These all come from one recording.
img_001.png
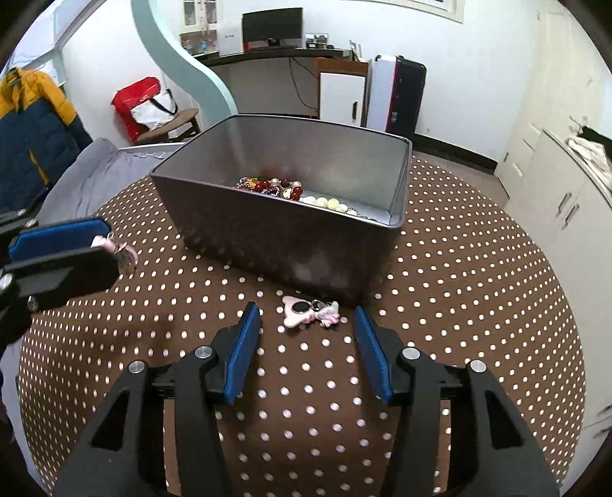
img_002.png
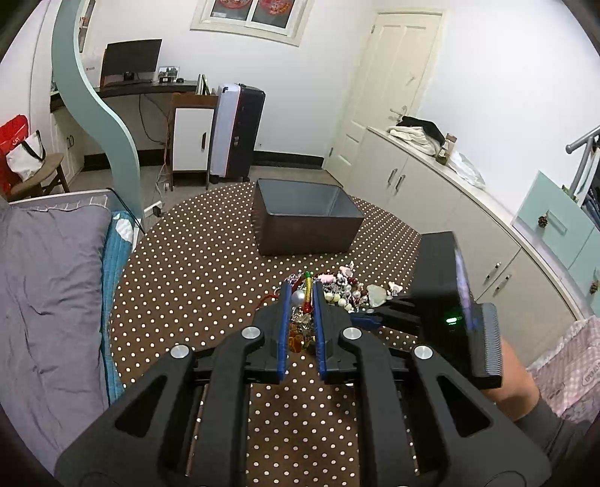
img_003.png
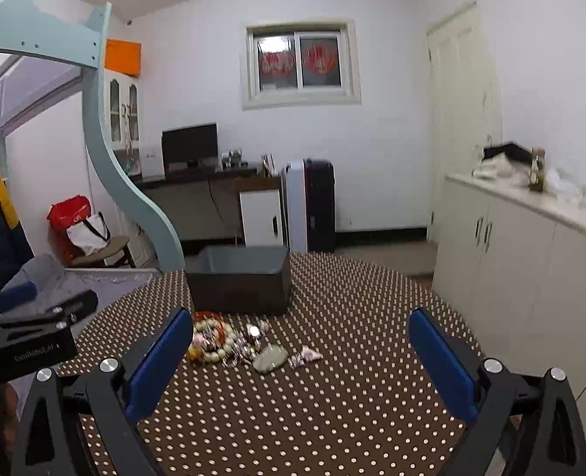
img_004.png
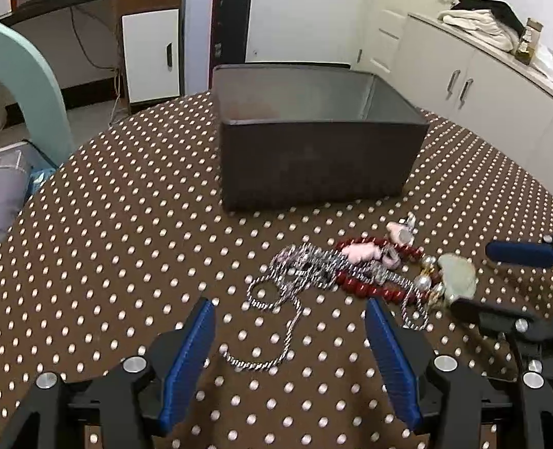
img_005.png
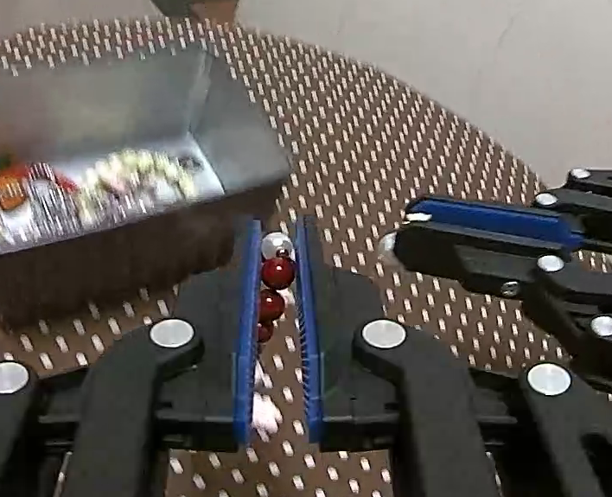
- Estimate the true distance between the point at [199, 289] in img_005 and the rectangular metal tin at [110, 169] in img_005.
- Approximately 20.7 cm
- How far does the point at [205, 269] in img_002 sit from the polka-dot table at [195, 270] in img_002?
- Approximately 1.3 cm
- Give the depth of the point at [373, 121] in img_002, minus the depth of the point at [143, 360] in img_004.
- 181.7 cm
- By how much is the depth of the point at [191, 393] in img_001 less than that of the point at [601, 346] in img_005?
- 6.2 cm
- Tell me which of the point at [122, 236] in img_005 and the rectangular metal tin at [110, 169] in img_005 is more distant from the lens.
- The rectangular metal tin at [110, 169] in img_005
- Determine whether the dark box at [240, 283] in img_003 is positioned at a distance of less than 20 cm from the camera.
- Nope
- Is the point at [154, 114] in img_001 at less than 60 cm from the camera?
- Nope
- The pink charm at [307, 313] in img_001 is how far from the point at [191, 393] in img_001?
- Approximately 8.0 cm
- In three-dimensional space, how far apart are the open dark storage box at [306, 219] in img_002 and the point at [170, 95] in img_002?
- Approximately 203.8 cm
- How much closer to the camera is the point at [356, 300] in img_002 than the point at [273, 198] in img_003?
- 145.0 cm
